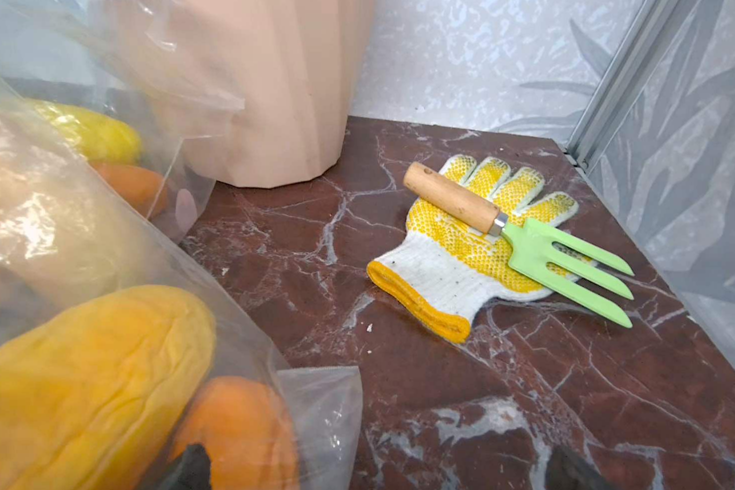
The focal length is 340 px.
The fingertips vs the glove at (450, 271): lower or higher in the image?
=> The fingertips are lower in the image.
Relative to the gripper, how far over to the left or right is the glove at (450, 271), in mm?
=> From here, 51 mm right.
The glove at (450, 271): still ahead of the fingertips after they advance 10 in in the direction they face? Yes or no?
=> no
